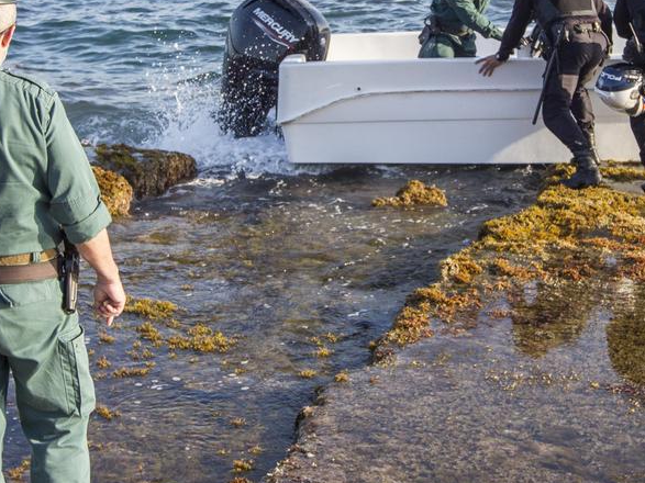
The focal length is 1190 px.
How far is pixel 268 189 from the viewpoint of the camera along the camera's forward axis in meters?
8.52

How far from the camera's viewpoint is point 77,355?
3.32m

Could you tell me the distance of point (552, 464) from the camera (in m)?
4.22

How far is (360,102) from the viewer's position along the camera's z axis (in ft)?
28.6

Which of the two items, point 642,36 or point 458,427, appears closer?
point 458,427

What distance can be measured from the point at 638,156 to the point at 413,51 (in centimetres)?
247

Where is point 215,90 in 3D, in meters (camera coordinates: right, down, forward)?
(-1.05, -1.50, 11.92)

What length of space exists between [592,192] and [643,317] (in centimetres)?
232

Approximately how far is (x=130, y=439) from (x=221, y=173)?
14.8 feet

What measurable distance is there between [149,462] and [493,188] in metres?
4.45

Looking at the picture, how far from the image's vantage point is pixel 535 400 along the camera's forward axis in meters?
4.75

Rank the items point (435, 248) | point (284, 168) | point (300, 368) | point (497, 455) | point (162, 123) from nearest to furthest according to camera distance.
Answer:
1. point (497, 455)
2. point (300, 368)
3. point (435, 248)
4. point (284, 168)
5. point (162, 123)

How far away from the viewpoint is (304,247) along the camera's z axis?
7118 mm

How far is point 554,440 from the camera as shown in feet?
14.4

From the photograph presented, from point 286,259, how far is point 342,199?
1342 mm

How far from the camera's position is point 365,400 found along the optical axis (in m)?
4.81

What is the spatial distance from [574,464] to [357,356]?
146 cm

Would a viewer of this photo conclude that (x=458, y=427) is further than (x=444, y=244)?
No

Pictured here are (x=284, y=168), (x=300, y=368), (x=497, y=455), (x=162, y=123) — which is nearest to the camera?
(x=497, y=455)

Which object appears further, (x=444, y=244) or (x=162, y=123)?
(x=162, y=123)

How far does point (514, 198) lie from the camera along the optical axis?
26.4 ft

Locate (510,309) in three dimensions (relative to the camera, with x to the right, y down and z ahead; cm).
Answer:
(92, 33, 577)

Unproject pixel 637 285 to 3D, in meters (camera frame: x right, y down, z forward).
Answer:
(1.62, 0.23, 5.99)
